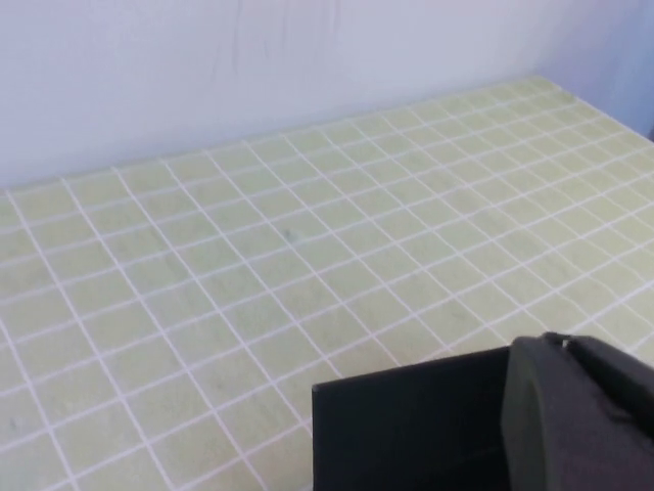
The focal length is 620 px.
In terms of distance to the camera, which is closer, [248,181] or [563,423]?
[563,423]

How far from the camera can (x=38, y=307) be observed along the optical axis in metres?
0.476

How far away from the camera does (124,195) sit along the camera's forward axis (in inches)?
23.25

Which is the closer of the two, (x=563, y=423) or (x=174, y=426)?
(x=563, y=423)

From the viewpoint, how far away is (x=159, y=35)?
21.89 inches

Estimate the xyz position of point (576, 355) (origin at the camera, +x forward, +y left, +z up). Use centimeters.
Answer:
(10.2, -4.1, -1.7)

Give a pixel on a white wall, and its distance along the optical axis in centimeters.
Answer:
(257, 72), 64.9 centimeters

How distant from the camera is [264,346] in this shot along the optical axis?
46.3cm

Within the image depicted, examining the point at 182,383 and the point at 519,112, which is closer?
the point at 182,383

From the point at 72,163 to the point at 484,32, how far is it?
0.541m

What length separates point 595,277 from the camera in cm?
58.6

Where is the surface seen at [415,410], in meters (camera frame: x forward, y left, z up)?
(0.359, -0.053, -0.091)

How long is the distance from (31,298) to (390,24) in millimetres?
487

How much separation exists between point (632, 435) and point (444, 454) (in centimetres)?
31.3

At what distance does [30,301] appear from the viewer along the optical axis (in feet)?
1.572

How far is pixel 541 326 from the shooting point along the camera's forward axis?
1.715 ft

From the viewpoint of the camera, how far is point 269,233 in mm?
561

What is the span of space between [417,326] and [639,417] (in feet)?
1.387
